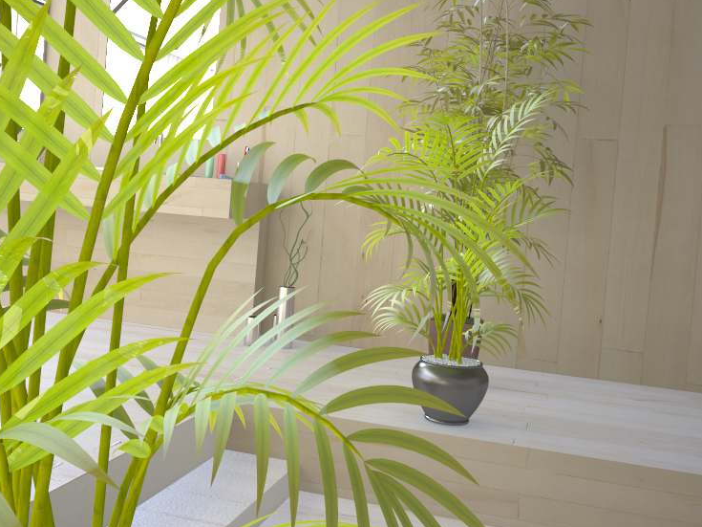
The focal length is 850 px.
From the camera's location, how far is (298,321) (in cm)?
429

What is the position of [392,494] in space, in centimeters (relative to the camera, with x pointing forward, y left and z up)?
(60, -3, -16)

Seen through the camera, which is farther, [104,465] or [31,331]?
[31,331]

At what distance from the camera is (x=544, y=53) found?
332 centimetres

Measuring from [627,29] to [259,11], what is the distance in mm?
3561

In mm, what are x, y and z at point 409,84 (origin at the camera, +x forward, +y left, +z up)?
(4083, -282, 868)

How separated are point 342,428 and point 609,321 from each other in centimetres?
164

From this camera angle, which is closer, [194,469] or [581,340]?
[194,469]

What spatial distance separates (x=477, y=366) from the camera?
2.84 m

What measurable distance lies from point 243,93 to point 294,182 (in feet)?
11.2

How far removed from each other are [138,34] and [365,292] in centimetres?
184

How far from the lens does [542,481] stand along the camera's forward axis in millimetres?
2684

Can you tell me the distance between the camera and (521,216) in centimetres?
296

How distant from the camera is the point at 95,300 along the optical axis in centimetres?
53

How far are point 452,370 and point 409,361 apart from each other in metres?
1.19

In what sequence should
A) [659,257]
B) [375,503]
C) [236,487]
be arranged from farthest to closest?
[659,257] > [375,503] > [236,487]

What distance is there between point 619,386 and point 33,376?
349 centimetres

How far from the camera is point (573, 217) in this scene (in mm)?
3926

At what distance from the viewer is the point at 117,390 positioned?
60 cm

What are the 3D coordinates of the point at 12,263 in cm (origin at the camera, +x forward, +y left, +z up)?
(47, 19, 0)

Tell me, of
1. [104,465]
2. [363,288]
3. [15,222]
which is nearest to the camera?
[15,222]

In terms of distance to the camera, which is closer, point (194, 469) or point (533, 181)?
point (194, 469)

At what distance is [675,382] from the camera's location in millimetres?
3856
